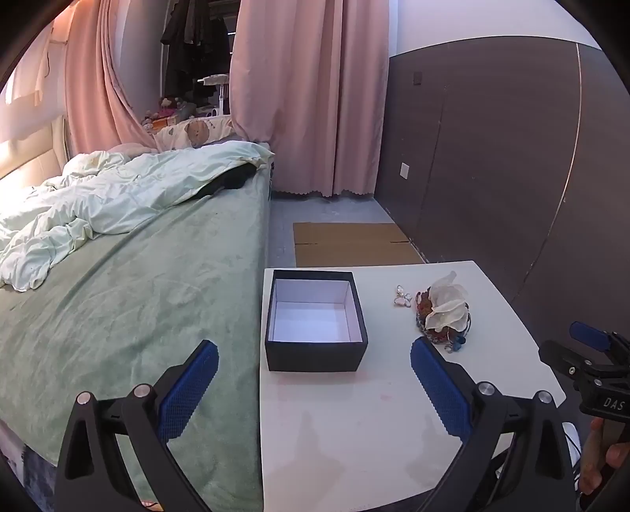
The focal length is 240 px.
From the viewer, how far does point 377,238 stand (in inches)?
55.37

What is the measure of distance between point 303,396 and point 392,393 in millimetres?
104

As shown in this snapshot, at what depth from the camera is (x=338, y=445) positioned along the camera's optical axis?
198 mm

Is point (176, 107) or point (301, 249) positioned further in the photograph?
point (176, 107)

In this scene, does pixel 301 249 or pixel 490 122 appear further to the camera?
pixel 301 249

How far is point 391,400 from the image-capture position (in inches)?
9.45

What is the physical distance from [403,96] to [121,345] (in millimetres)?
1767

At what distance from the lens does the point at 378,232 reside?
1.47m

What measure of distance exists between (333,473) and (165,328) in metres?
0.29

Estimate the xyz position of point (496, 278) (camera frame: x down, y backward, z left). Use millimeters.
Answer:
(31, -729, -689)

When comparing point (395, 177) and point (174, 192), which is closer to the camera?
point (174, 192)

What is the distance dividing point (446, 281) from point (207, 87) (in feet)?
10.69

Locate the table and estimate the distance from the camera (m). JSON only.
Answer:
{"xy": [354, 414], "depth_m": 0.228}

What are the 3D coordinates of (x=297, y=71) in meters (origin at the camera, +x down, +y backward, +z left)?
(-1.296, -1.183, 0.113)

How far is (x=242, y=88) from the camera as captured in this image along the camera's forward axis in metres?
1.12

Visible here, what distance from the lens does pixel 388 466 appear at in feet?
0.58

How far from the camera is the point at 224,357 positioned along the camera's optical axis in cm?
27.6

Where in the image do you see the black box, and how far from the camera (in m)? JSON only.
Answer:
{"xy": [316, 320], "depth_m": 0.329}

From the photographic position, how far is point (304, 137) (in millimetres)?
1462
